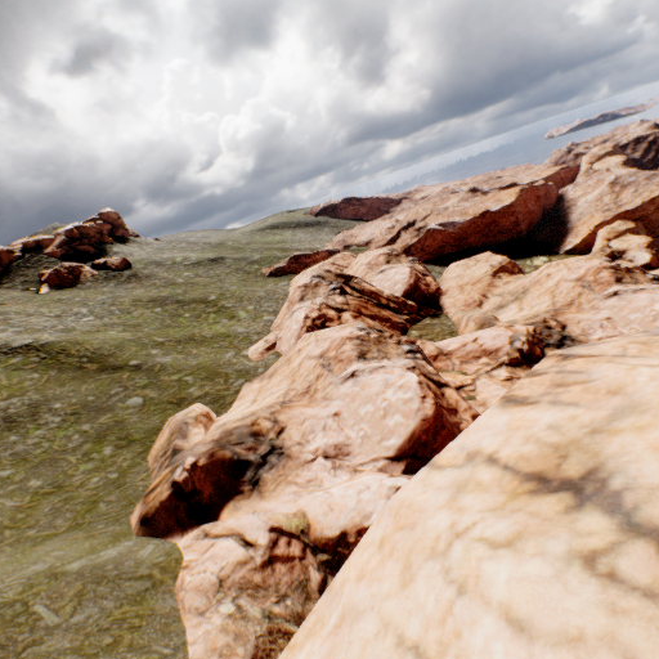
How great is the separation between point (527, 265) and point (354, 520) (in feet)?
188

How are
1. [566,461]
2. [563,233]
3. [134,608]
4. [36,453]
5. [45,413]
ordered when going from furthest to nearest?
[563,233], [45,413], [36,453], [134,608], [566,461]

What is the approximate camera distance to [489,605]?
7.95 feet

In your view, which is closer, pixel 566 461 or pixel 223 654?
pixel 566 461

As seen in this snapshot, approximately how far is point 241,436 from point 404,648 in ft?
71.6

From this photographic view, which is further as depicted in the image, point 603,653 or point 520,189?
point 520,189

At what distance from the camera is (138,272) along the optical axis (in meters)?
66.8

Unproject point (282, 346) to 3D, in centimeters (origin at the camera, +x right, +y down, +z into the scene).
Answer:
(-469, 167, 4057)

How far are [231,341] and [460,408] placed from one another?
84.4 feet

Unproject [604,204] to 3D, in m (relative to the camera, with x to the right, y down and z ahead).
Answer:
(47.55, -21.84, 71.90)

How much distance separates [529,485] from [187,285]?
6467 centimetres

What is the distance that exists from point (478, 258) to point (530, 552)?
61.3 meters

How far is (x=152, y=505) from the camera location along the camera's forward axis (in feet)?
63.7

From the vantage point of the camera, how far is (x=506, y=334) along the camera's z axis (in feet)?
120

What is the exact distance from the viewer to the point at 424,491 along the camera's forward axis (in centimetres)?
391

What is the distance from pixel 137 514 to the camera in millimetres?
20163

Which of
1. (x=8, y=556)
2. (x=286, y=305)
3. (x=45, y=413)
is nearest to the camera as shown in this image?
(x=8, y=556)

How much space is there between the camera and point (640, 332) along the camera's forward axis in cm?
582

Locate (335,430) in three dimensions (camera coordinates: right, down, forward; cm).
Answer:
(28, 549, 2270)

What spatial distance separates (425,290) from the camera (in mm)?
50406

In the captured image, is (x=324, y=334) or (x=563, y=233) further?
(x=563, y=233)

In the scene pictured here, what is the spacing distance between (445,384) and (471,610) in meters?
24.2

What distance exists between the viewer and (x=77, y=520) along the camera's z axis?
20.3 m
